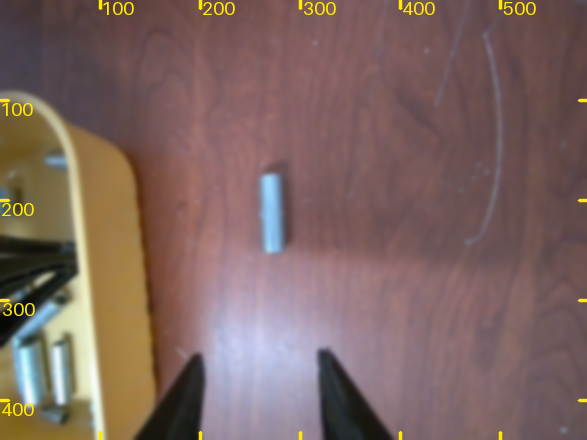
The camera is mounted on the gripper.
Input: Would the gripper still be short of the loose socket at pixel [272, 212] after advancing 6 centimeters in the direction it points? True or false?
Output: true
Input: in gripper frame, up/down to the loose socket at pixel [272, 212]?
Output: Jog 2.1 centimeters up.
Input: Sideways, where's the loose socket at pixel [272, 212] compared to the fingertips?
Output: It's 0.2 centimeters right.
